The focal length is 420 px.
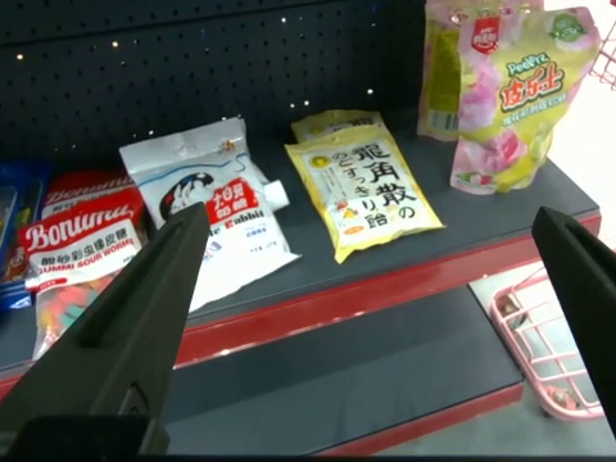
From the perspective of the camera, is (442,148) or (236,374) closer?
(442,148)

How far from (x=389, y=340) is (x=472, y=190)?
39.4 cm

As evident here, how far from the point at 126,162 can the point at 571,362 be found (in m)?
0.877

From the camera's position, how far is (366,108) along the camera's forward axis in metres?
0.637

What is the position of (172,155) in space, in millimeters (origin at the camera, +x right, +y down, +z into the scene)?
(-156, -87, 505)

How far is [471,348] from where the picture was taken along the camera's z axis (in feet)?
2.573

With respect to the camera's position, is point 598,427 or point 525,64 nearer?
point 525,64

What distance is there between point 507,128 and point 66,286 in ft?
1.593

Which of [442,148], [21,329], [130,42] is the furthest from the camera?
[442,148]

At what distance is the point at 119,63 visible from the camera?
1.668 feet

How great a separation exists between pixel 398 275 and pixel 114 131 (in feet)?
1.319

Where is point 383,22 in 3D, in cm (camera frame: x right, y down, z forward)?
(10.0, -27.5, 55.3)

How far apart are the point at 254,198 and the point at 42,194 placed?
26.6 cm

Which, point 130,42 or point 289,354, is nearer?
point 130,42

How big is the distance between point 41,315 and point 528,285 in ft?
2.867

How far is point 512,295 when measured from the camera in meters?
0.854

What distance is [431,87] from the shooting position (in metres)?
0.536

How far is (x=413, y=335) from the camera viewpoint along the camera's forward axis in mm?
807

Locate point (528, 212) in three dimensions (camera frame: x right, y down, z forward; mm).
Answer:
(267, -23, 492)

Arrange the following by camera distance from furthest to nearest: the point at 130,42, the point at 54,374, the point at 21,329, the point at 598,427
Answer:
the point at 598,427 > the point at 130,42 > the point at 21,329 > the point at 54,374

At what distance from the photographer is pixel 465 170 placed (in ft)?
1.648

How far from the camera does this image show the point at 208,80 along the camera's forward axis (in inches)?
21.54

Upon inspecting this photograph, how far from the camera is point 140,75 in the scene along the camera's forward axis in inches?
20.53
